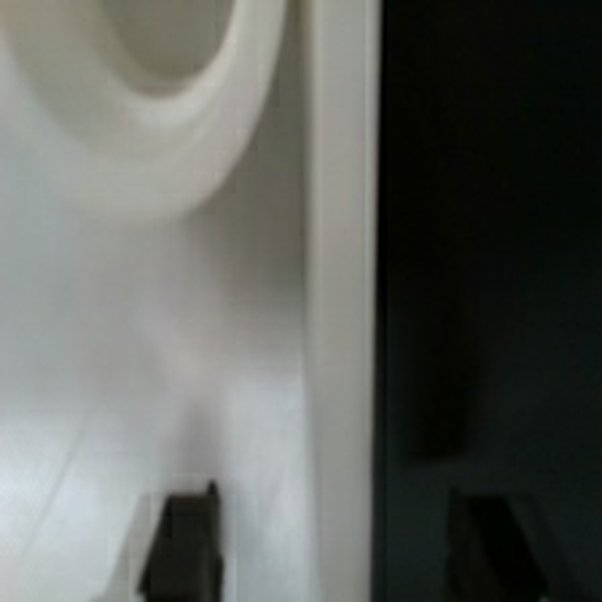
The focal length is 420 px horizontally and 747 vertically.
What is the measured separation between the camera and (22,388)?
0.11 metres

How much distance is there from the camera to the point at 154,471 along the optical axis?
11.7cm

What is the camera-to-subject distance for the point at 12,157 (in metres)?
0.10
